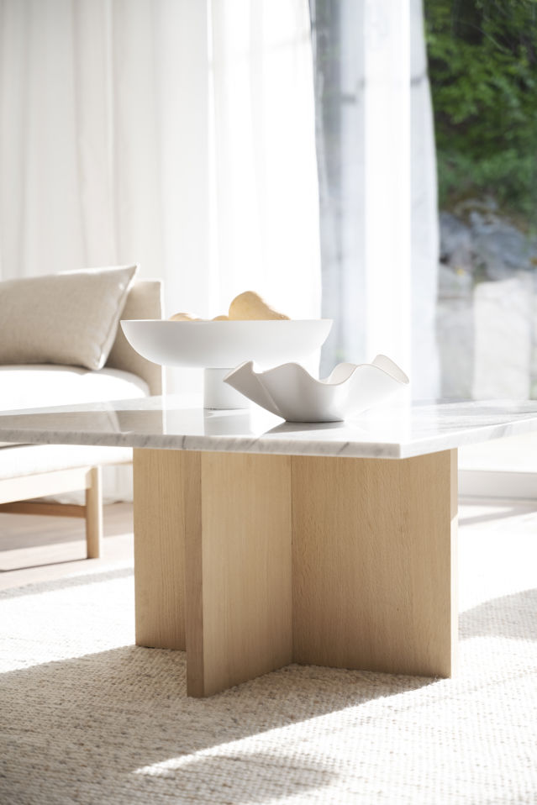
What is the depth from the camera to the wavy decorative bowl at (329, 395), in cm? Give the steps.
Edges: (231, 387), (407, 378)
Actual size across the view ≈ 26.3 cm
Size in pixels = √((407 - 231)² + (387 - 378)²) = 176 px
Focal length ≈ 1560 px
Depth = focal length · actual size / size in pixels = 1560 · 26.3 / 176 = 233.1 cm
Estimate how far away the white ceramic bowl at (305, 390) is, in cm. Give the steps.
Edges: (234, 389), (409, 380)
Actual size across the view ≈ 26.0 cm
Size in pixels = √((409 - 234)² + (389 - 380)²) = 175 px
Depth = focal length · actual size / size in pixels = 1560 · 26.0 / 175 = 231.8 cm
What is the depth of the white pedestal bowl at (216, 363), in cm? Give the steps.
Edges: (121, 329), (330, 329)
Actual size across the view ≈ 35.5 cm
Size in pixels = 330 - 121 = 209 px
Depth = focal length · actual size / size in pixels = 1560 · 35.5 / 209 = 265.0 cm
